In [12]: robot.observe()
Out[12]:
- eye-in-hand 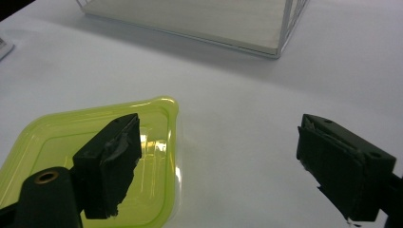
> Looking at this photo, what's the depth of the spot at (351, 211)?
3 in.
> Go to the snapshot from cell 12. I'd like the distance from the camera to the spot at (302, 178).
7 in.
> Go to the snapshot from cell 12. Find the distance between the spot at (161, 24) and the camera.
13 in.
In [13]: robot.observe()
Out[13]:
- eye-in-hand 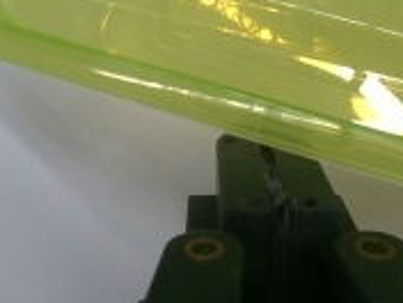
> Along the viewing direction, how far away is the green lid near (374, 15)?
5 in.
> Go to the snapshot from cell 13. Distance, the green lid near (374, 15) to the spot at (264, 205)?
3 in.
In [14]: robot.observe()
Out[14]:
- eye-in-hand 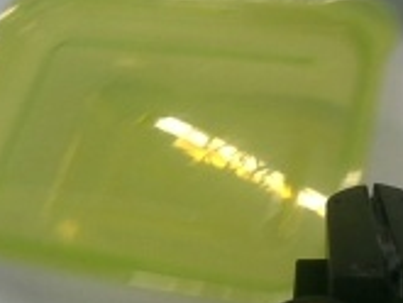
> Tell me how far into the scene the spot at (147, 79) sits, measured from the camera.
10 in.
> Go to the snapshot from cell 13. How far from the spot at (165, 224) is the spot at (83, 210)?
1 in.
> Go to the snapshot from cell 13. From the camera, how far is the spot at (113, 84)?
5 in.
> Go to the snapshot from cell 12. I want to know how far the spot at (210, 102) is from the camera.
10 in.
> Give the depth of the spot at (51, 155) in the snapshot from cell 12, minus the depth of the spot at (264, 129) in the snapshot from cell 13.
3 in.
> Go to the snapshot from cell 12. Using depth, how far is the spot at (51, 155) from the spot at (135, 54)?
7 in.
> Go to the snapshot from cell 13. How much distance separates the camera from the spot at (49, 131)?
6 in.
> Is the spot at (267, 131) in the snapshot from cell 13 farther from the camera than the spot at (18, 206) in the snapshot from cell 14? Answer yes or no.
No.
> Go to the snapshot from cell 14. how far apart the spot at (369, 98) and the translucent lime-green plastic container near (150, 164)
4 in.
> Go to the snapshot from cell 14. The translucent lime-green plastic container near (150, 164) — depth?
9 in.
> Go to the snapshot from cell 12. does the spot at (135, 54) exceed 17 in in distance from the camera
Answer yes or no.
No.
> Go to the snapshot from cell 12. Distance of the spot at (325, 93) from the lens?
9 in.
